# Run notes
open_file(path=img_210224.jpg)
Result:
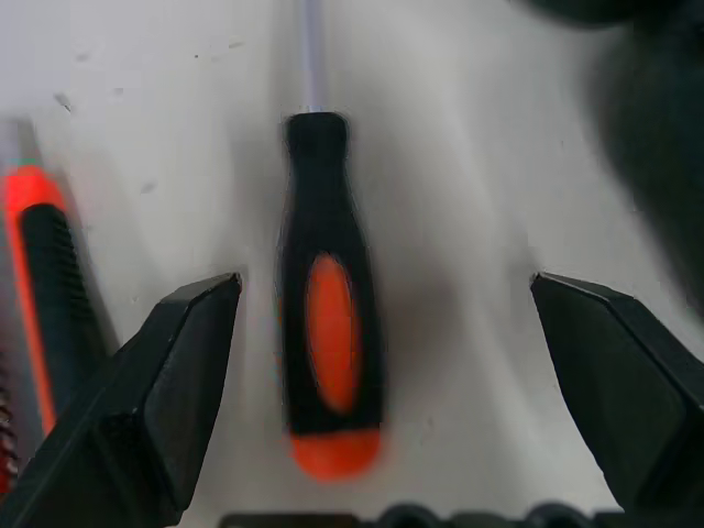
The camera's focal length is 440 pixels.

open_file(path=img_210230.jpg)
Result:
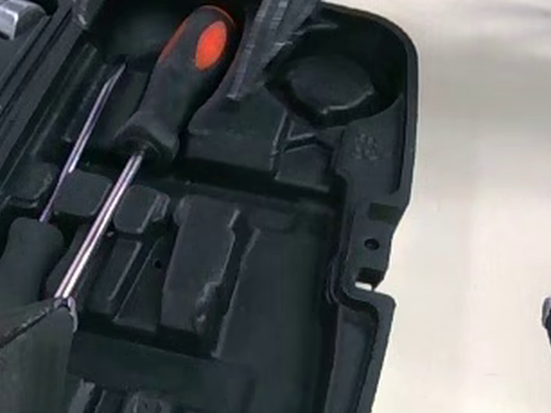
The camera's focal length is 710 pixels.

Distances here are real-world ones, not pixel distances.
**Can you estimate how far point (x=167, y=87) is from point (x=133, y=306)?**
94 mm

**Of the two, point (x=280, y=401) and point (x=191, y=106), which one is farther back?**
point (x=191, y=106)

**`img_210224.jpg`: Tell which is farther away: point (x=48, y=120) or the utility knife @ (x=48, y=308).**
point (x=48, y=120)

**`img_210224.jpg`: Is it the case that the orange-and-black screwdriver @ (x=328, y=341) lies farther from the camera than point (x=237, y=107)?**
no

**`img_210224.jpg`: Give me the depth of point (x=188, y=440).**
71 mm

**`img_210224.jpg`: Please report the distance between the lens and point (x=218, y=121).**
126 mm

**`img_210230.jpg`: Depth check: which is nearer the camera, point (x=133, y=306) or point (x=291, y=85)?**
point (x=133, y=306)

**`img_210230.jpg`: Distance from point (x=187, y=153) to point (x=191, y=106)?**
22 mm

